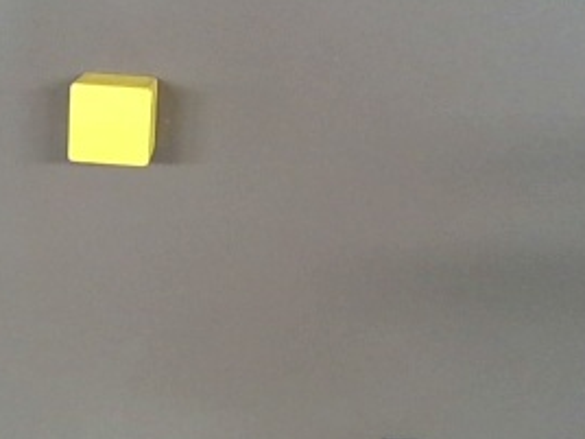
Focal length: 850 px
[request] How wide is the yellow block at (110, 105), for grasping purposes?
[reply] approximately 5.0cm
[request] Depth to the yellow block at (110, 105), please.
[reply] approximately 51.0cm
